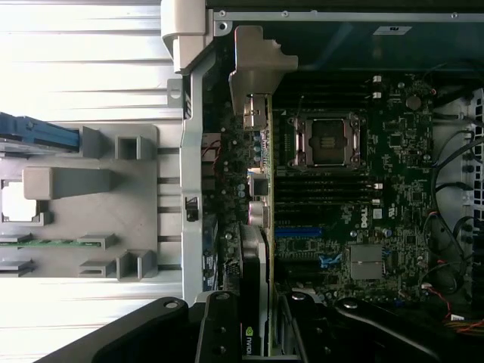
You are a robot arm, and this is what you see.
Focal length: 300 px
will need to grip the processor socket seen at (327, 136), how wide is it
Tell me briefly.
Maybe 8.3 centimetres.
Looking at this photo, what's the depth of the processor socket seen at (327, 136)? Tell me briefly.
About 38.4 centimetres.
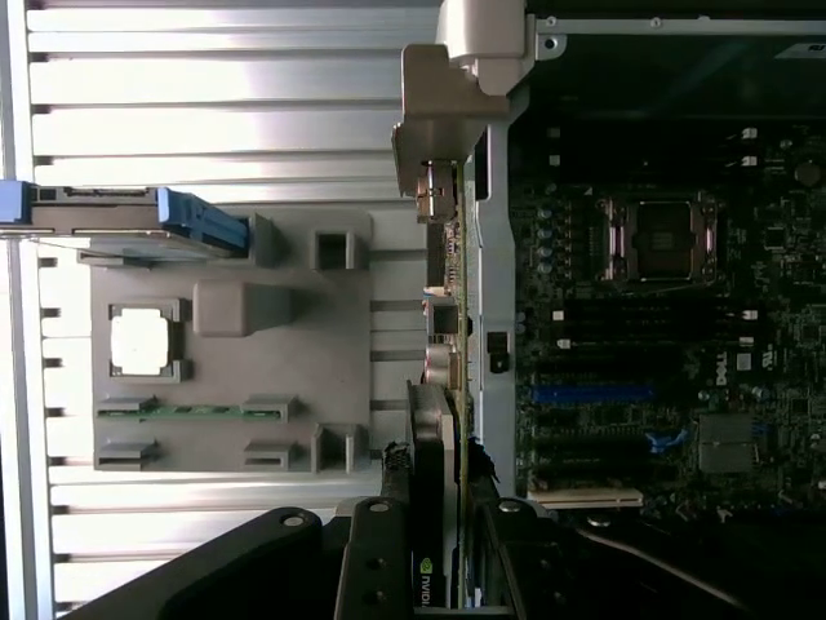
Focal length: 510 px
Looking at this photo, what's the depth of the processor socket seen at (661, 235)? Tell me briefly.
About 38.6 centimetres.
